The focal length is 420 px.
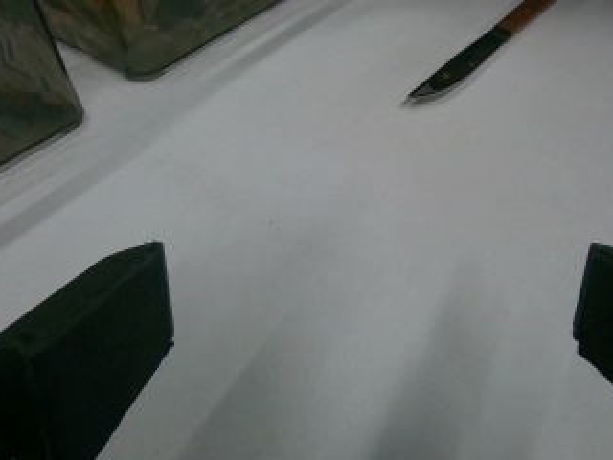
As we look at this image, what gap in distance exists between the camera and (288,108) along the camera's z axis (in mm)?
202

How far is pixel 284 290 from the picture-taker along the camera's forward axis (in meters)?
0.143

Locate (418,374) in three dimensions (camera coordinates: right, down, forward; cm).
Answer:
(3.5, 4.5, 12.7)

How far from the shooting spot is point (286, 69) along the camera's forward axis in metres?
0.222

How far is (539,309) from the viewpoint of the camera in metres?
0.143

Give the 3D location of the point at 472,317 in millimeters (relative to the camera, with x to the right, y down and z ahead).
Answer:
(57, 30, 140)

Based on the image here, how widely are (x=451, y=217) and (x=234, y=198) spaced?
3.44 inches

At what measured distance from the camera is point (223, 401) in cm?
12.0

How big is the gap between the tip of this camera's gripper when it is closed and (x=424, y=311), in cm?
4.2

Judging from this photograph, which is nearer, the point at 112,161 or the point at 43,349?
the point at 43,349

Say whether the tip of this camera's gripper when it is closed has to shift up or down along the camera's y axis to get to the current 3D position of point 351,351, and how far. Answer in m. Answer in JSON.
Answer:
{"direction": "down", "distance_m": 0.031}

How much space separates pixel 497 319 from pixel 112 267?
12.2 cm

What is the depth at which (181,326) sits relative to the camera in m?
0.133

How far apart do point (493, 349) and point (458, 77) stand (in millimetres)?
158

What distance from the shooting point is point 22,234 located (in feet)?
0.494

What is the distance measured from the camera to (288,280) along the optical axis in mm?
145

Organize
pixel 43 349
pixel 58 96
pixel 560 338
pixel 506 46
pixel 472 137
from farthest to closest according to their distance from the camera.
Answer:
1. pixel 506 46
2. pixel 472 137
3. pixel 58 96
4. pixel 560 338
5. pixel 43 349

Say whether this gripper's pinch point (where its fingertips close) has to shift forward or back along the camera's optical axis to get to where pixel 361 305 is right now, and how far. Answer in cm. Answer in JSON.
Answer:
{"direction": "forward", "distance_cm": 2.8}

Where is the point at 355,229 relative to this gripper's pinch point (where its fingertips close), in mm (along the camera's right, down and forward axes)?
(1, -8, 48)

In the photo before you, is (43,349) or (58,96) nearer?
(43,349)

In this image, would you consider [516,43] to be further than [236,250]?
Yes

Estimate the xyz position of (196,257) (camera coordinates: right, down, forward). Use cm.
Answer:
(-3.8, 1.0, 14.8)

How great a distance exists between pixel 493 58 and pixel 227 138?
173mm

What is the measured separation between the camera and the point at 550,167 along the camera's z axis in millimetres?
189

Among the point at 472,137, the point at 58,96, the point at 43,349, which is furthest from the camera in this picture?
the point at 472,137

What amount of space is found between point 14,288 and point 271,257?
0.082m

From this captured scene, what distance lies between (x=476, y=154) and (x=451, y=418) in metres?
0.122
